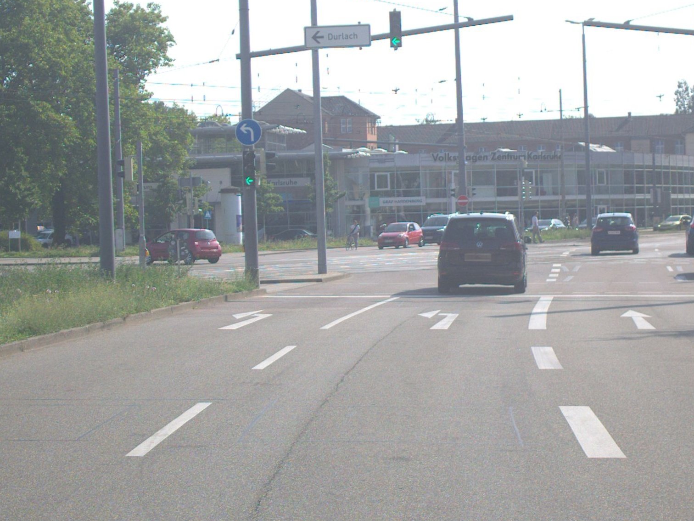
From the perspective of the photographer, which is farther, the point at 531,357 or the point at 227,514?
the point at 531,357

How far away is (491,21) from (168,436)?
2544cm

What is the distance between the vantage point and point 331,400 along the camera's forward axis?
13508 mm

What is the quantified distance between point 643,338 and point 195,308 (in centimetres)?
888

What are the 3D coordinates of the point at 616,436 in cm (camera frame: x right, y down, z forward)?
(194, 126, 1136)

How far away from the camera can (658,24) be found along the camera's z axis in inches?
1397

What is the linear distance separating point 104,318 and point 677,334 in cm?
777

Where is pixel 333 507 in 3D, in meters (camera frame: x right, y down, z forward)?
(-0.07, 1.33, 8.54)

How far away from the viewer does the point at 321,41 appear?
35.4 meters

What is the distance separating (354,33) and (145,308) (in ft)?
44.3

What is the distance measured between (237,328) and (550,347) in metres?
5.18

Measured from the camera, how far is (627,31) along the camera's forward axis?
118 ft

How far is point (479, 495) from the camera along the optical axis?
8.95m

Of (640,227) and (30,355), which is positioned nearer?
(30,355)

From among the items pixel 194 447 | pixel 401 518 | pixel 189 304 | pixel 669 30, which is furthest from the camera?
pixel 669 30

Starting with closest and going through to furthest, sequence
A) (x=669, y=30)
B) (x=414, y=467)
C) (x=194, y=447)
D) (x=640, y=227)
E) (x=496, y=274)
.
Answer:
1. (x=414, y=467)
2. (x=194, y=447)
3. (x=496, y=274)
4. (x=669, y=30)
5. (x=640, y=227)

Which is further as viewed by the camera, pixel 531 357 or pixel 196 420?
pixel 531 357

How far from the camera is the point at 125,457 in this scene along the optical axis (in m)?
10.2

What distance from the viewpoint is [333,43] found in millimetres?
35417

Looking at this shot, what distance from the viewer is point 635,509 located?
8505mm

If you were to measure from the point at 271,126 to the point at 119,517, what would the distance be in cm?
2764

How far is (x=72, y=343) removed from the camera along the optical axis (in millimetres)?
19613

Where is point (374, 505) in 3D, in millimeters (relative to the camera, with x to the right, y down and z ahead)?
(151, 1333, 8652)
